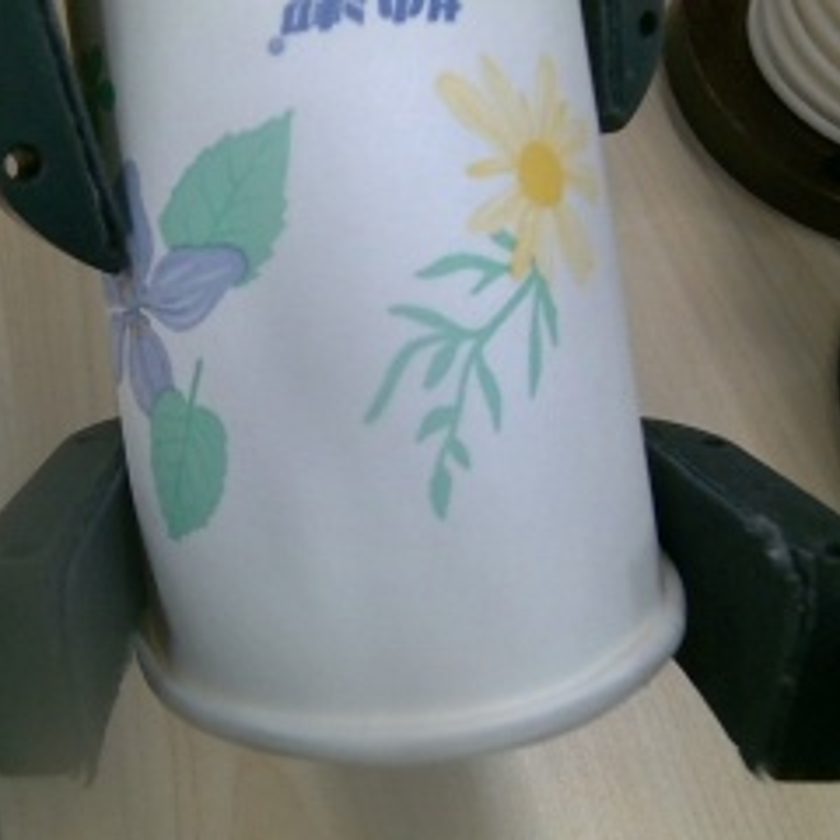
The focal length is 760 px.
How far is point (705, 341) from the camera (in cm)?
16.9
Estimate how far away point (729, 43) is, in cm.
18.7
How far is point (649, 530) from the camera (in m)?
0.07
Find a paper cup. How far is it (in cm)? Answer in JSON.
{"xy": [418, 586], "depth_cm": 5.7}
